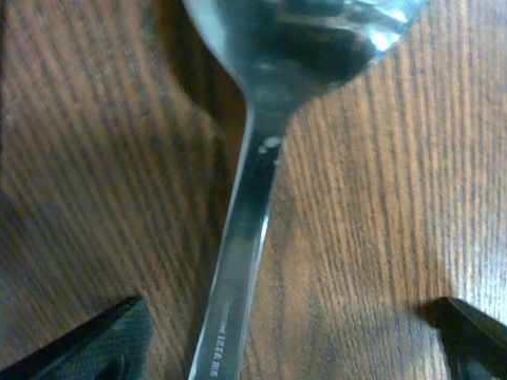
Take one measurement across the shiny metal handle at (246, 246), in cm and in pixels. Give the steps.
Actual span ≈ 1.0 cm
Edge pixels: (222, 241), (261, 250)
Span in the image = √((261 − 222)² + (250 − 241)²) = 40 px
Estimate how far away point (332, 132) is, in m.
0.08
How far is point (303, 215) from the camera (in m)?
0.08
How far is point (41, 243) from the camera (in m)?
0.09
